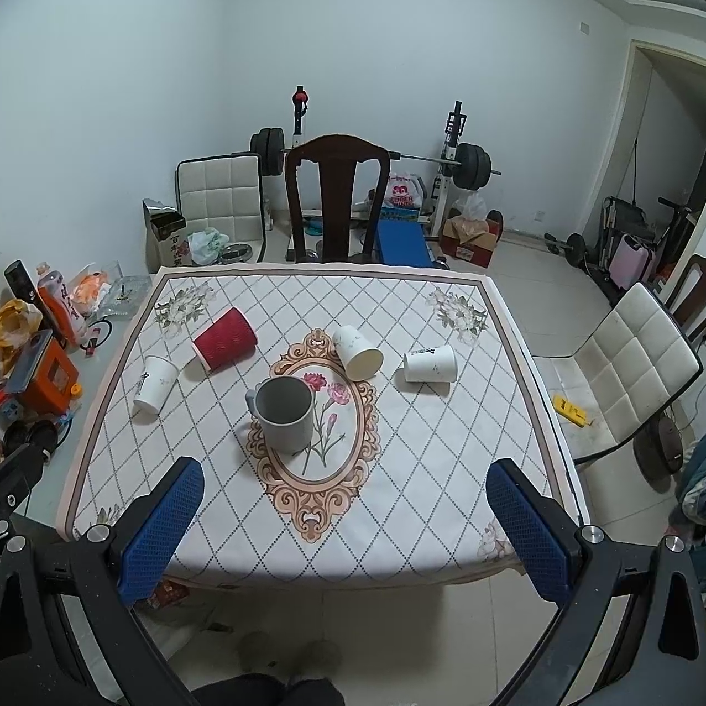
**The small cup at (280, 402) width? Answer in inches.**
3.3 in

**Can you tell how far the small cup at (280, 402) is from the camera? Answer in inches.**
19.8 in

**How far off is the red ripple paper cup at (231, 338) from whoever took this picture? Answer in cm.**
59.5 cm

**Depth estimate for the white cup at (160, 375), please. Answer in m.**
0.539 m

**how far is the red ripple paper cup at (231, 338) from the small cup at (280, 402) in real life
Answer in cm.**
17.7 cm

